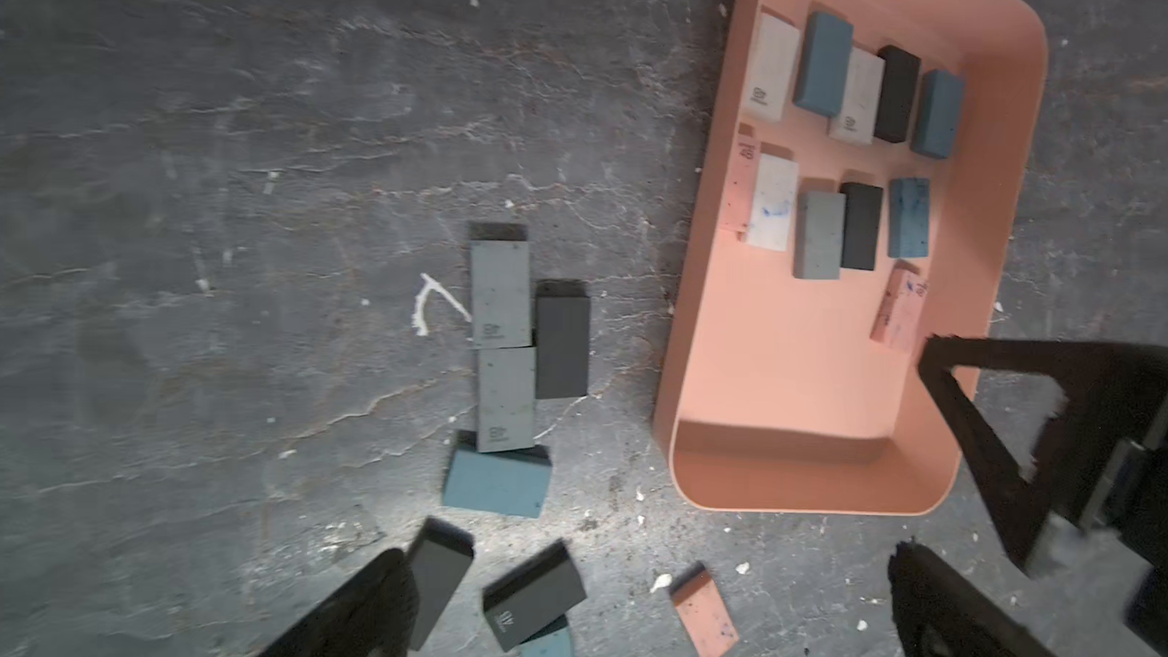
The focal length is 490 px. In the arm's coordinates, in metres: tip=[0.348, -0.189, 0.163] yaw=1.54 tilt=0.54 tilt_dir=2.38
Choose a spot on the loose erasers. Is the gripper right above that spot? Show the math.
Loose erasers: pixel (498, 297)
Where the gripper would land: (542, 400)
Error right in the image ≈ -0.019 m
Error up in the image ≈ 0.044 m
Image right, in the arm's axes = (cos(yaw), sin(yaw)) = (cos(1.54), sin(1.54)) = (0.031, 1.000)
Image up, in the arm's axes = (-sin(yaw), cos(yaw)) = (-1.000, 0.031)
Move = error right × image right + error up × image up = -0.019 × (0.031, 1.000) + 0.044 × (-1.000, 0.031) = (-0.045, -0.018) m
Target = tip + move = (0.348, -0.189) + (-0.045, -0.018) = (0.303, -0.207) m
Distance to move = √((-0.045)² + (-0.018)²) = 0.048 m
Lined up (within 0.02 m)? 0.048 ≥ 0.02, so no
